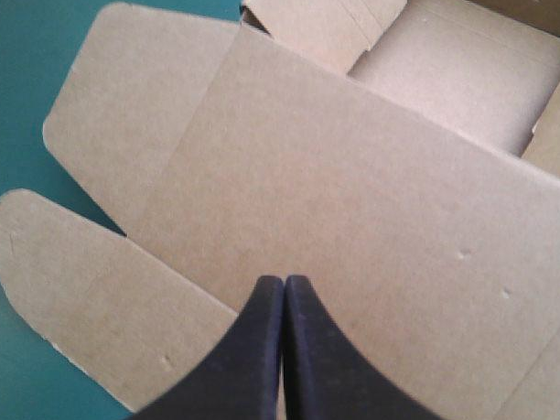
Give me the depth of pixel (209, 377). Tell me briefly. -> Estimated at 7.4 centimetres.
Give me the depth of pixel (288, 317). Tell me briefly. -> Estimated at 9.9 centimetres.
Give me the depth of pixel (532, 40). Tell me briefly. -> Estimated at 40.8 centimetres.
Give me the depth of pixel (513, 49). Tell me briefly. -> Estimated at 40.7 centimetres.
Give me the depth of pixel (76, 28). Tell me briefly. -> Estimated at 42.8 centimetres.
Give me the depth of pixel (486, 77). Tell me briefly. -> Estimated at 40.0 centimetres.
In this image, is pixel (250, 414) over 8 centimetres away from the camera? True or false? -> false
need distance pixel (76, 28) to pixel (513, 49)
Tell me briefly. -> Around 40.7 centimetres, point to point.
